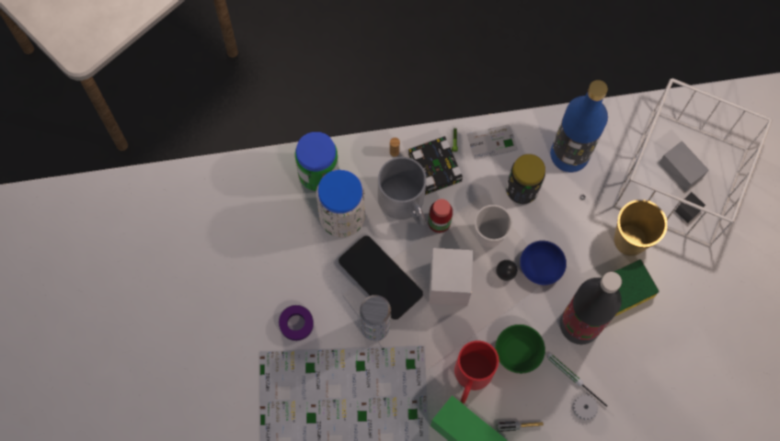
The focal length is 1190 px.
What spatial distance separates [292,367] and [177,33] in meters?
1.334

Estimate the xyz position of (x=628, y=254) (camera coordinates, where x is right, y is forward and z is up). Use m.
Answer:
(0.441, 2.201, -0.064)

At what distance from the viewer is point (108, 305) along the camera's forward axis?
2167 mm

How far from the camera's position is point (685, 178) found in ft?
7.257

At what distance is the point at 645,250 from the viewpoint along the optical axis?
217.5 cm

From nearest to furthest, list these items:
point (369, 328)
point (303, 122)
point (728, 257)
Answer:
point (369, 328)
point (728, 257)
point (303, 122)

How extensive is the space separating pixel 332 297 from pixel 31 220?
1.902 ft

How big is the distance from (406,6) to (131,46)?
0.737m

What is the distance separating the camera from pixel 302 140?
214.5cm

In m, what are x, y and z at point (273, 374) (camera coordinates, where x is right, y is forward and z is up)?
(-0.208, 2.130, -0.275)

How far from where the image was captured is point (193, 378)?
6.981ft

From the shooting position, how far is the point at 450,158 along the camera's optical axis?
2.234m

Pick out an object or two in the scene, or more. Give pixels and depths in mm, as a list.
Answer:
- mug (402, 189): 2240 mm
- jar (340, 203): 2077 mm

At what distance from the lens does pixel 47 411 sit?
2.106m

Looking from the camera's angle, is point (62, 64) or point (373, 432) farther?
point (62, 64)

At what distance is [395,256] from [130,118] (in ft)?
3.807

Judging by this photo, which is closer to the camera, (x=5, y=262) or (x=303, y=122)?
(x=5, y=262)

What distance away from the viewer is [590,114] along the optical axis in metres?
2.044
